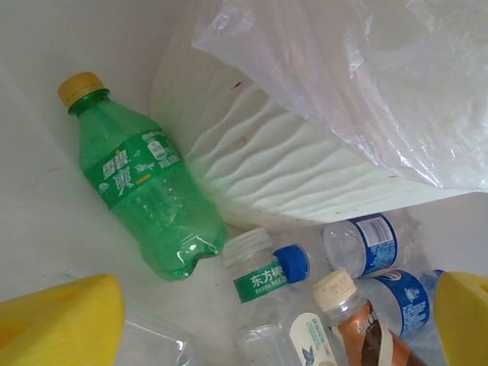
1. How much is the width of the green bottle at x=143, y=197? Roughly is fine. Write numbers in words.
six centimetres
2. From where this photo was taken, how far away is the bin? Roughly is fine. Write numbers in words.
twenty-four centimetres
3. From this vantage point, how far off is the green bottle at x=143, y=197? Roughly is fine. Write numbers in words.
twenty-six centimetres
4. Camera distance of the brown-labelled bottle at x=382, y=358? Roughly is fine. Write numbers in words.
twenty-eight centimetres
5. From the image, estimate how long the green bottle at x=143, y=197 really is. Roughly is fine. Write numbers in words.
fifteen centimetres
